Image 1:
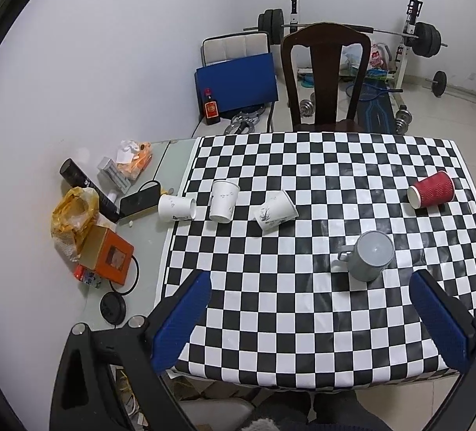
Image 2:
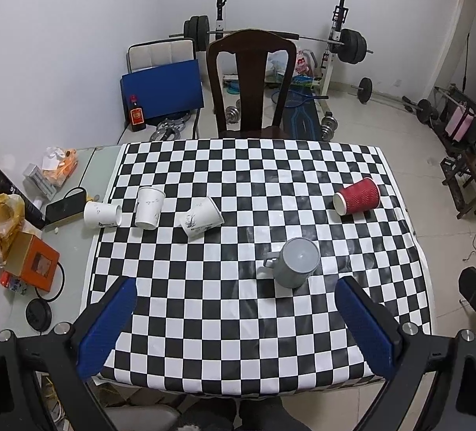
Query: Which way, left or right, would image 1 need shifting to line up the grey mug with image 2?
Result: Left.
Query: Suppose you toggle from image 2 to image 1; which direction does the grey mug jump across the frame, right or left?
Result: Right.
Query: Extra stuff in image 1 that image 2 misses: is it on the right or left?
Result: Left.
